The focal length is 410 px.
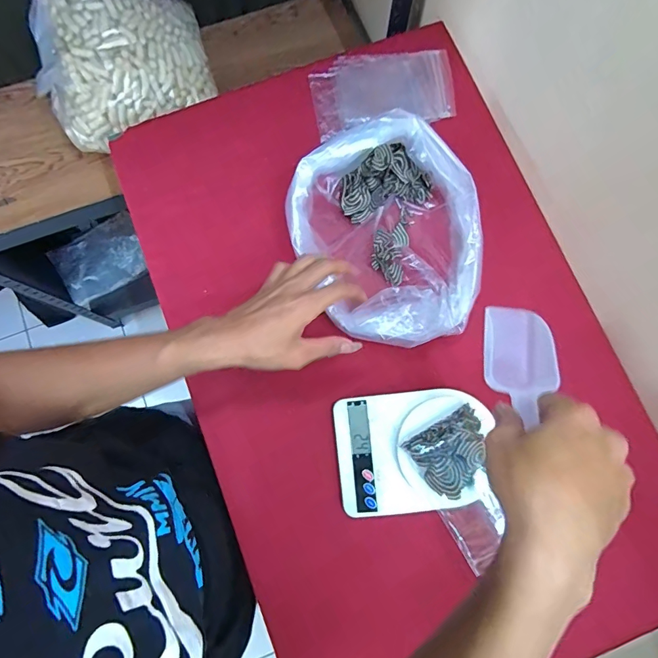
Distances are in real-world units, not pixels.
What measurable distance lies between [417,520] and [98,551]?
1.067 feet

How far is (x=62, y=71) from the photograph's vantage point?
602 millimetres

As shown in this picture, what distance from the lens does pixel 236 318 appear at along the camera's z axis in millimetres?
376

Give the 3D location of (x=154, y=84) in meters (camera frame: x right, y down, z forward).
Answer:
(-0.271, -0.380, 0.641)

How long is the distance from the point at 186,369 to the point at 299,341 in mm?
106

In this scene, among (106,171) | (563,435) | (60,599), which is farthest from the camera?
(106,171)

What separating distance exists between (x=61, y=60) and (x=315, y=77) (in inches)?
14.62

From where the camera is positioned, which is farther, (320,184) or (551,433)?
(320,184)

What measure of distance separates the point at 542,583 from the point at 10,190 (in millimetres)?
969

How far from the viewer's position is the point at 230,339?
36.6 cm

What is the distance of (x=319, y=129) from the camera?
55.0 centimetres

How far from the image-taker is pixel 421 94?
56.2 centimetres

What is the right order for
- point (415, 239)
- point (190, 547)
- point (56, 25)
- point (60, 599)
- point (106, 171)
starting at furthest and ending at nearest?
point (106, 171), point (56, 25), point (415, 239), point (190, 547), point (60, 599)

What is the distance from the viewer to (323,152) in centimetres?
46.3

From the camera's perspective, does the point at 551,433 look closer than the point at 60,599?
No

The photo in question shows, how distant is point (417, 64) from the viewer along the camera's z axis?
22.60 inches

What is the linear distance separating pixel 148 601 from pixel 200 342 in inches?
7.47

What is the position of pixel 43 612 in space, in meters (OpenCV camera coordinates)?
(-0.128, 0.127, 0.185)

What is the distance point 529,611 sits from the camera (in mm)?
209

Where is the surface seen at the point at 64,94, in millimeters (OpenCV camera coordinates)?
(-398, -353, 622)

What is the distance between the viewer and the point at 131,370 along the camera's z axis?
359mm

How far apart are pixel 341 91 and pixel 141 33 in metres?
0.330

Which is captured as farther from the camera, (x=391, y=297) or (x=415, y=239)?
(x=415, y=239)
